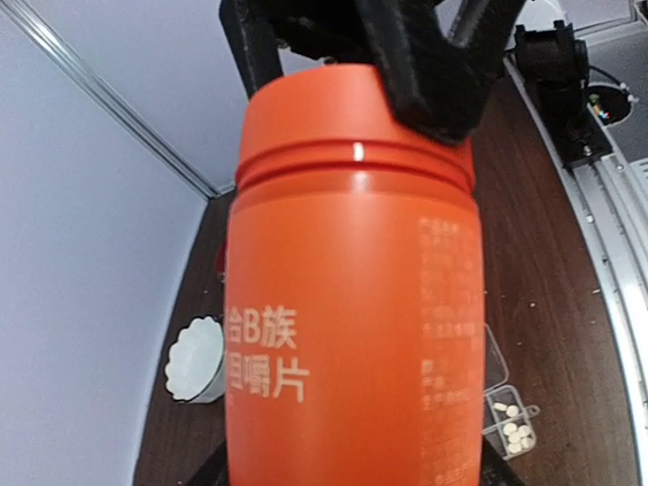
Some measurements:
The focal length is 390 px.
<question>The spot at (87, 4) and the spot at (70, 64): which one is nearer to the camera?</question>
<answer>the spot at (87, 4)</answer>
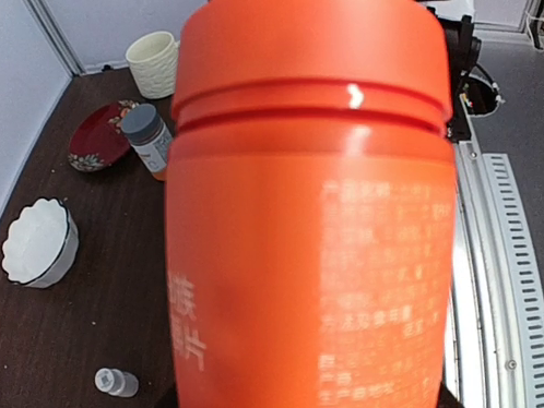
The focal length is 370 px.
<question>The spot at (133, 225) and the spot at (228, 396): which one is nearer to the camera?</question>
<answer>the spot at (228, 396)</answer>
